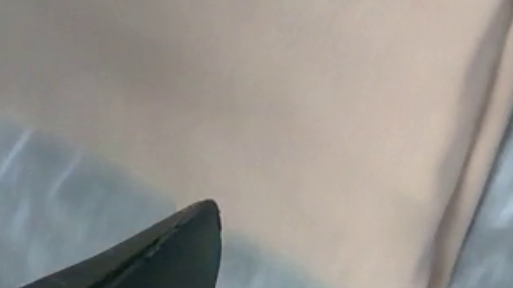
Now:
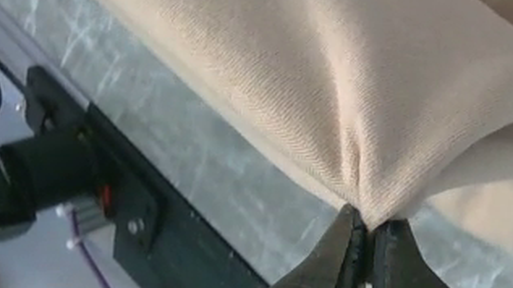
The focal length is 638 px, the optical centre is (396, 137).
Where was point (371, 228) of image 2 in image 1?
on the gripper
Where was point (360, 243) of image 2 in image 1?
on the gripper
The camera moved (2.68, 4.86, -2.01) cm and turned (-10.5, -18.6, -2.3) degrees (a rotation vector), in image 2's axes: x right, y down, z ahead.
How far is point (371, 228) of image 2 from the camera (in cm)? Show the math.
Same point in image 1: it moves with the camera, so can't triangulate
Depth by eye ≈ 12.4 cm
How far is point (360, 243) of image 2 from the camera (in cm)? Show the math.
Same point in image 1: it moves with the camera, so can't triangulate
Depth by eye ≈ 11.4 cm
